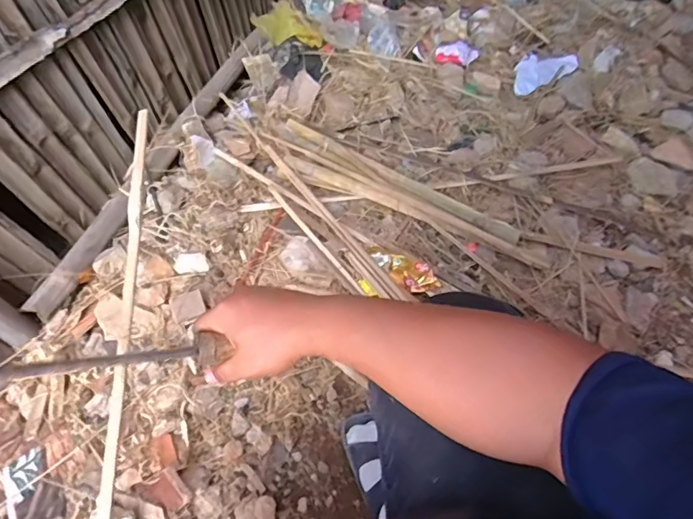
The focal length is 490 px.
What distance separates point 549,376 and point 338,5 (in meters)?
1.29

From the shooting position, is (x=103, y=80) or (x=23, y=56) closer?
(x=23, y=56)

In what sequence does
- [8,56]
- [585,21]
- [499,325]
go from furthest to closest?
[585,21]
[8,56]
[499,325]

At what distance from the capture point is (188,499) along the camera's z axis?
73.0cm

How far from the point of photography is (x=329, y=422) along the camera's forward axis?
2.714 feet

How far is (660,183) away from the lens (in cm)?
100.2

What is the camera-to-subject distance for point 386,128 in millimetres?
1126

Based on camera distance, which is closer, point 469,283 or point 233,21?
point 469,283

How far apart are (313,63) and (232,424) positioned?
0.87 meters

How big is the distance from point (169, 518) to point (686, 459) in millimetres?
714

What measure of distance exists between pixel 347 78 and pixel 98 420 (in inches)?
35.47

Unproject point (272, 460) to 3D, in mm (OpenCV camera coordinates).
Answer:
(-118, 323, 787)

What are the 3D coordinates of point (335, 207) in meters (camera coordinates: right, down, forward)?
(-0.023, -0.107, 1.001)

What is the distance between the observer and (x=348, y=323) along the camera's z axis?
403 millimetres

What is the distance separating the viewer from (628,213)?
0.97 meters

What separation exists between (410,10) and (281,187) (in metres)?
0.72

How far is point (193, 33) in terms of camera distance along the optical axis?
42.70 inches

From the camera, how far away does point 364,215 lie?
100.7cm

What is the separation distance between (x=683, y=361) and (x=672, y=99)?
2.207 feet

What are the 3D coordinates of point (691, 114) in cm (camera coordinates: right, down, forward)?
(80.3, -33.6, 110.7)

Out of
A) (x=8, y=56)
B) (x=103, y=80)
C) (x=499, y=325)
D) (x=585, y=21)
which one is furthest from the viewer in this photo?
(x=585, y=21)

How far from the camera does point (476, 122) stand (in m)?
1.12

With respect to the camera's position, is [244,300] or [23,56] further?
[23,56]
